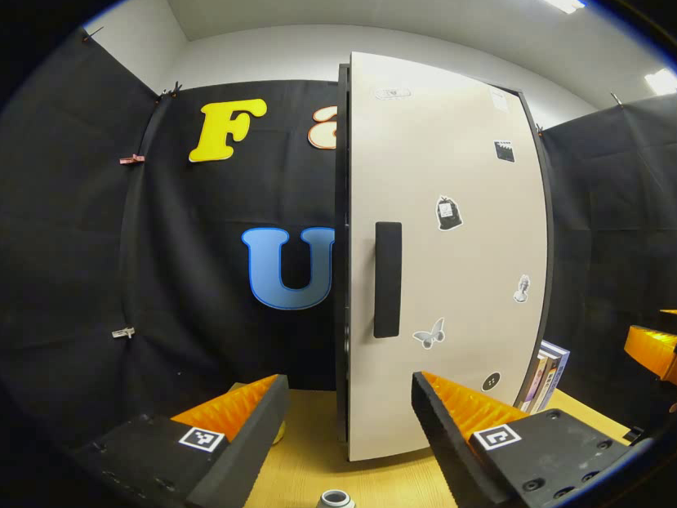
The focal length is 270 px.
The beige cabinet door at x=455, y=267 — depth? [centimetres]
33.9
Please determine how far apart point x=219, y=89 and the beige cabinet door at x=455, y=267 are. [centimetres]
114.4
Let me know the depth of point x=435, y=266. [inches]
13.2
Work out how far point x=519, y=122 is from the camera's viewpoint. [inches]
13.7
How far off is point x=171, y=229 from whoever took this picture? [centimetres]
75.5
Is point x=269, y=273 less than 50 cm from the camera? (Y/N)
N
